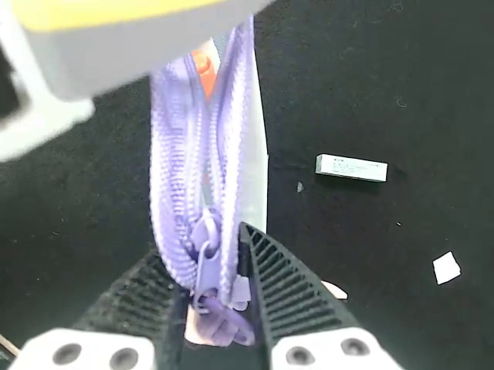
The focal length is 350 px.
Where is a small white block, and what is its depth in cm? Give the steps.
Location: (446, 269)
Edge pixels: (439, 258), (451, 279)
Span in pixels = sqrt((451 - 439)^2 + (279 - 258)^2) = 24 px
Actual span: about 2.2 cm
Depth = focal length * actual span / span in pixels = 350 * 2.2 / 24 = 32.1 cm
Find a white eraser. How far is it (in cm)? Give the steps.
Location: (328, 165)
Edge pixels: (315, 163), (386, 172)
Span in pixels = sqrt((386 - 315)^2 + (172 - 163)^2) = 72 px
Actual span: about 6.0 cm
Depth = focal length * actual span / span in pixels = 350 * 6.0 / 72 = 29.2 cm
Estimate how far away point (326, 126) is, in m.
0.309
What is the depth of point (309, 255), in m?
0.299
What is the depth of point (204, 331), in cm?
12.0
